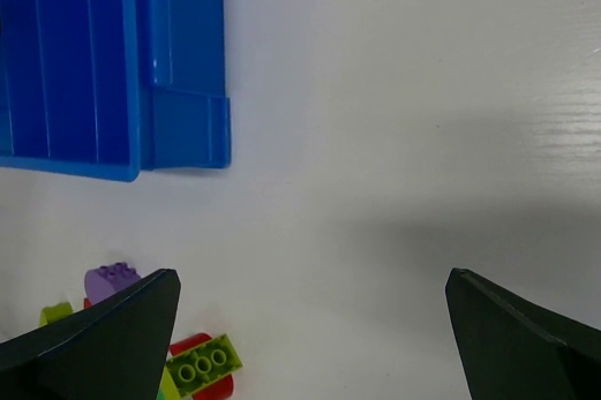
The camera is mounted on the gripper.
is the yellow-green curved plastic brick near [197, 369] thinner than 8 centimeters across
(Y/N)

Y

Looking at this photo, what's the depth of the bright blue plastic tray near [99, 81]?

35.0 centimeters

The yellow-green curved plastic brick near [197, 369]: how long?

5.7 centimeters

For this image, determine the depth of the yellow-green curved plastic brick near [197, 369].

35.2 centimeters

